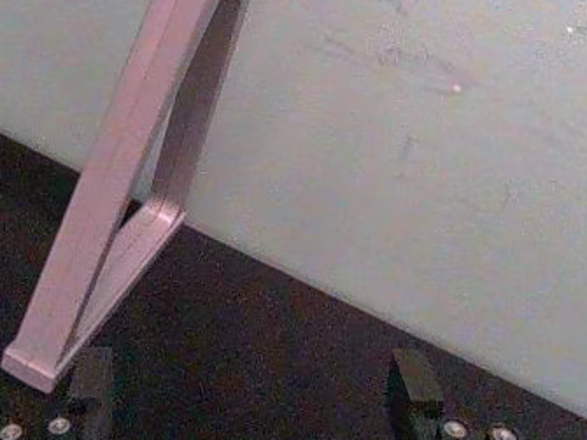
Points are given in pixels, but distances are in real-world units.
how far between point (193, 223) and point (503, 160)
Tell me briefly.

About 7.7 in.

I want to know how far point (193, 223) is from the camera. Tell me briefly.

Roughly 17.8 in.

Roughly how far is point (300, 402) from point (297, 365) in the actual scene? Answer in a sentence.

They're about 1.0 in apart.

is point (30, 342) more distant from the lens than point (297, 365)
Answer yes or no.

No

